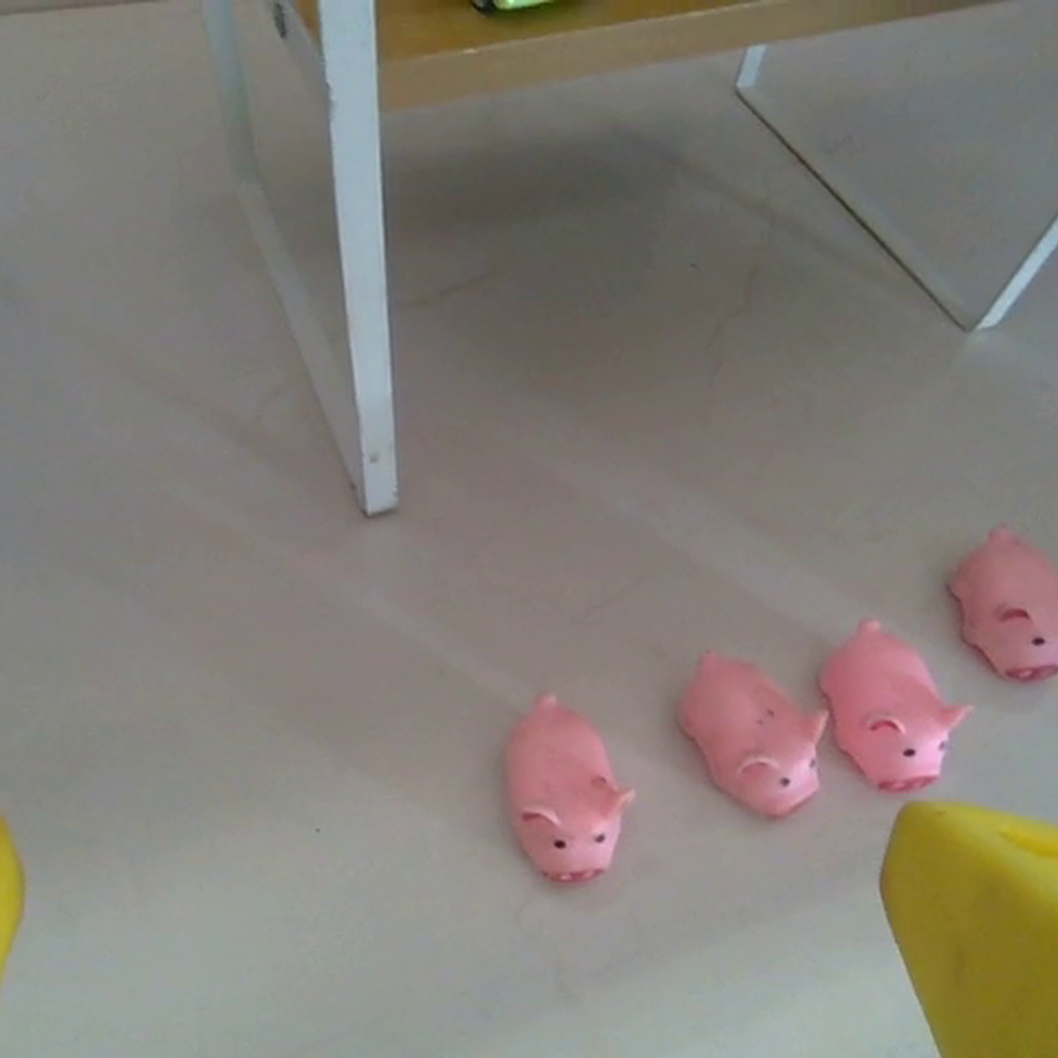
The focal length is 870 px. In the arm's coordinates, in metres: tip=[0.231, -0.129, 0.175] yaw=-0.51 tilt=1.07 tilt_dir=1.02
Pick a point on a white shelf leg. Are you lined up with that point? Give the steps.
White shelf leg: pixel (858, 203)
Spot straight below the gripper: (412, 1020)
Gap right in the picture: about 0.216 m
Gap up in the picture: about 0.353 m
Picture right, in the arm's axes = (cos(yaw), sin(yaw)) = (cos(-0.51), sin(-0.51)) = (0.873, -0.488)
Picture up, in the arm's axes = (-sin(yaw), cos(yaw)) = (0.488, 0.873)
Move = gap right * picture right + gap up * picture up = 0.216 * (0.873, -0.488) + 0.353 * (0.488, 0.873) = (0.361, 0.203) m
Goal = tip + move = (0.231, -0.129) + (0.361, 0.203) = (0.592, 0.074) m
Distance to move = sqrt(0.361^2 + 0.203^2) = 0.414 m
Lined up (within 0.02 m)? 0.414 >= 0.02, so no
